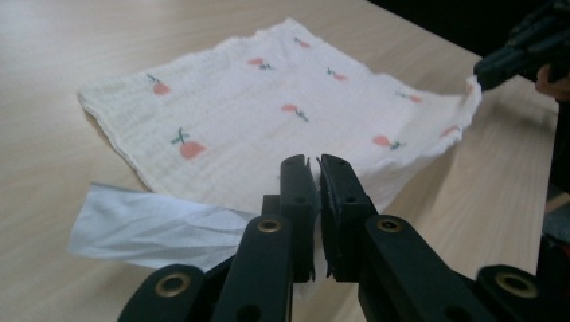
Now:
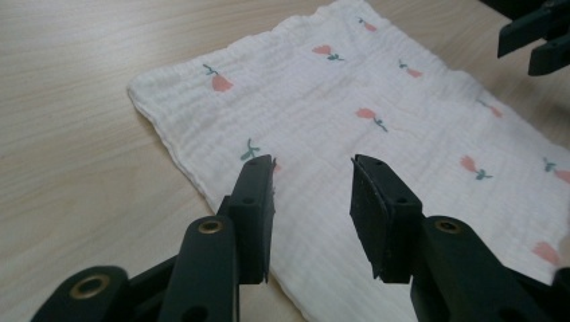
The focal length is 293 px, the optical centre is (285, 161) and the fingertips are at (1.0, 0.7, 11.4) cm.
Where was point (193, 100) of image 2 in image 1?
[135, 101]
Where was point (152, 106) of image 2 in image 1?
[97, 105]
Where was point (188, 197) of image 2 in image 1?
[122, 172]
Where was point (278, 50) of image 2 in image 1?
[216, 63]
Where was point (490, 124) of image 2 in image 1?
[407, 109]
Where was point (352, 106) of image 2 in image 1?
[278, 103]
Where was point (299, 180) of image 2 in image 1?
[221, 157]
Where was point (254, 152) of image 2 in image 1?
[184, 137]
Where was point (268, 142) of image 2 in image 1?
[197, 131]
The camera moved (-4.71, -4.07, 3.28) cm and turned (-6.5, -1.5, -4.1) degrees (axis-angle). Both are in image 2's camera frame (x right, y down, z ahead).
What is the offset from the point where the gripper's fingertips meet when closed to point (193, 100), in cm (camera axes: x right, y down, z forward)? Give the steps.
In image 1: (135, 101)
Lens distortion: small
Corrected for the turn = (135, 101) rotated by (6.5, 1.5, 4.1) degrees = (146, 56)
Shift in x = 146 - 193 = -47 px
Pixels from centre = 146 - 285 = -139 px
Depth = (focal length × move right - pixels from centre × move ahead) / shift = (293 × (-4.71) - (-139) × 3.28) / (-47) = (-1380.03 - (-455.92)) / (-47) = -924.11 / (-47) = 19.7 cm
Right of the camera = (x - centre x) × depth / focal length = (193 - 285) × 19.7 / 293 = -6.2 cm
Down from the camera = (y - centre y) × depth / focal length = (100 - 161) × 19.7 / 293 = -4.1 cm
Offset = (right, down, depth) - fingertips = (-6.2, -4.1, 19.7) - (1.0, 0.7, 11.4) = (-7.2, -4.8, 8.3) cm
If I closed now, would that point be between the fingertips? no
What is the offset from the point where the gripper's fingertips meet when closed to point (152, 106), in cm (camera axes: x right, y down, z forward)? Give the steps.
In image 1: (97, 105)
Lens distortion: small
Corrected for the turn = (97, 105) rotated by (6.5, 1.5, 4.1) degrees = (108, 57)
Shift in y = 57 - 106 = -49 px
Pixels from centre = 57 - 161 = -104 px
Depth = (focal length × move down - pixels from centre × move ahead) / shift = (293 × (-4.07) - (-104) × 3.28) / (-49) = (-1192.51 - (-341.12)) / (-49) = -851.39 / (-49) = 17.4 cm
Right of the camera = (x - centre x) × depth / focal length = (152 - 285) × 17.4 / 293 = -7.9 cm
Down from the camera = (y - centre y) × depth / focal length = (106 - 161) × 17.4 / 293 = -3.3 cm
Offset = (right, down, depth) - fingertips = (-7.9, -3.3, 17.4) - (1.0, 0.7, 11.4) = (-8.9, -4.0, 6.0) cm
If I closed now, would that point be between the fingertips? no
